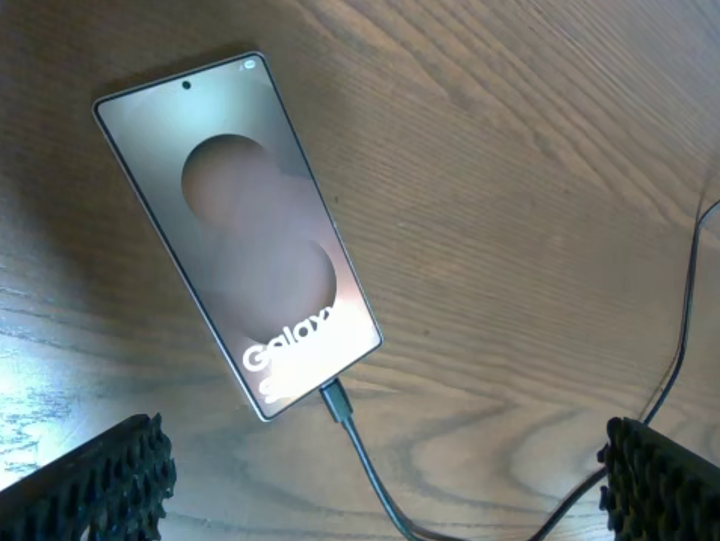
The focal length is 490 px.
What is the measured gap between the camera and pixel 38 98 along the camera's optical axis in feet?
0.655

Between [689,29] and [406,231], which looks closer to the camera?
[406,231]

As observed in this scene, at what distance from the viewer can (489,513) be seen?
34.8 cm

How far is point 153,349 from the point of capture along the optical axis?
8.94 inches

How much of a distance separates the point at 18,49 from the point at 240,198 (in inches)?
3.86

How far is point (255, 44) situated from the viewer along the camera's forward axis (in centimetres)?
23.9

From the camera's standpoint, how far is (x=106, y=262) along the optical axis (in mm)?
215

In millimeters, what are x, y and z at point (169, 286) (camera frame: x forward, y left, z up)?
(229, 86, -7)

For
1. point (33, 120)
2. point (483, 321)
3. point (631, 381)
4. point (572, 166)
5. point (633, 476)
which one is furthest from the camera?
point (631, 381)

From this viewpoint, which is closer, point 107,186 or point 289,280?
point 107,186

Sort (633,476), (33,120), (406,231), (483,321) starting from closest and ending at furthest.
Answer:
(633,476)
(33,120)
(406,231)
(483,321)

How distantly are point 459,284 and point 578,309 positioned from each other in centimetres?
13.2

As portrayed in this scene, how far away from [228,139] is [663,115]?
1.307ft

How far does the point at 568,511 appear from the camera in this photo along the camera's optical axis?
1.295 feet

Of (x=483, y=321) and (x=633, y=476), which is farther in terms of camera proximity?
(x=483, y=321)

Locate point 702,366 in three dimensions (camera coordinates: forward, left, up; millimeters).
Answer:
(501, -372, -104)

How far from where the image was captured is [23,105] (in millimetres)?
197

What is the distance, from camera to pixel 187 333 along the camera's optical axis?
23.4 cm

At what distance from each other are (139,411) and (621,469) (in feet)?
0.670

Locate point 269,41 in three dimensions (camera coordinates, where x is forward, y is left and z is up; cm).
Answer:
(24.2, 4.4, 11.2)

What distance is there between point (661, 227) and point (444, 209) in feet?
0.871

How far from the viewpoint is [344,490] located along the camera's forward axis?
11.20 inches

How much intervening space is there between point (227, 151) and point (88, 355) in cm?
10.6
